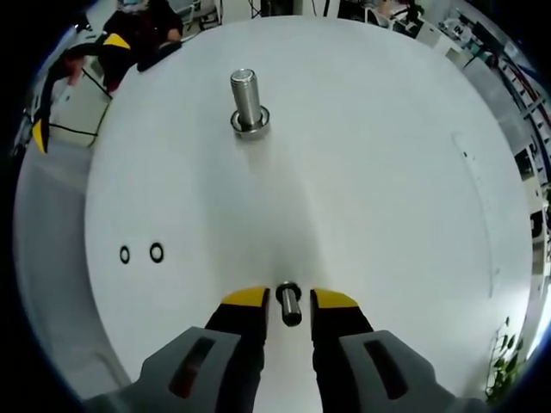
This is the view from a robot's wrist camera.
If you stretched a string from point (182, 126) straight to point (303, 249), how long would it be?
18.0 cm.

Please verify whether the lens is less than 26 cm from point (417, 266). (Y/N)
Y.

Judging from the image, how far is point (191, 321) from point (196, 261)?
5.6 cm.

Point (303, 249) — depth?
14.0 cm.

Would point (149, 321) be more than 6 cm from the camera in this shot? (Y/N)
Y.

